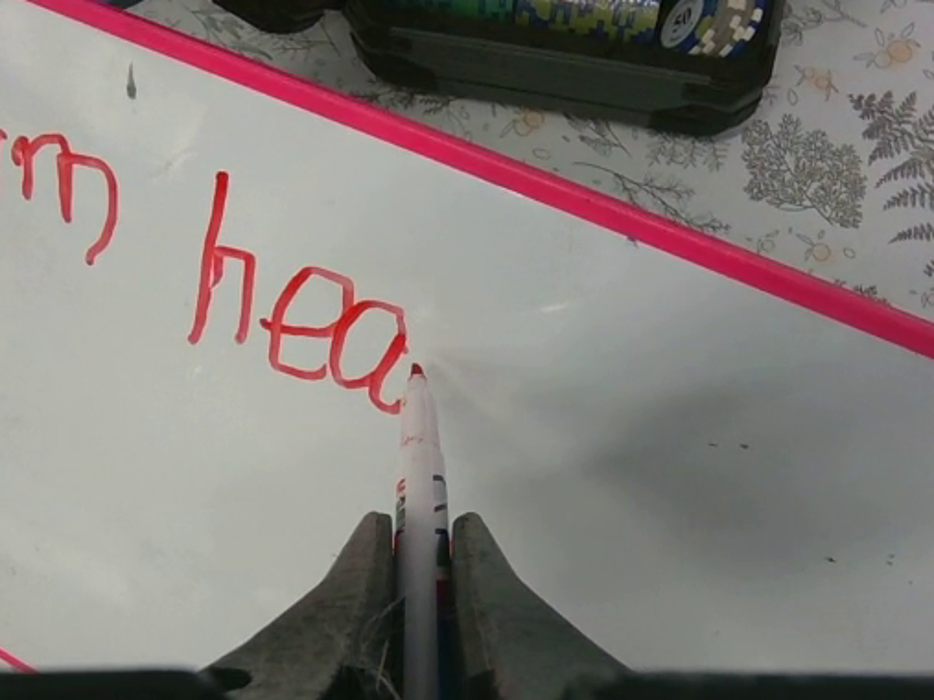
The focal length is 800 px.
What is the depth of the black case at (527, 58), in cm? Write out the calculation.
Physical span ≈ 20.3 cm
Endpoints: (361, 58), (774, 58)
Apparent span = 774 - 361 = 413 px
Distance = focal length * physical span / apparent span = 800 * 20.3 / 413 = 39.3 cm
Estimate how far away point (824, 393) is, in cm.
16.8
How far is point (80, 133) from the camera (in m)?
0.215
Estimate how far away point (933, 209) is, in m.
0.395
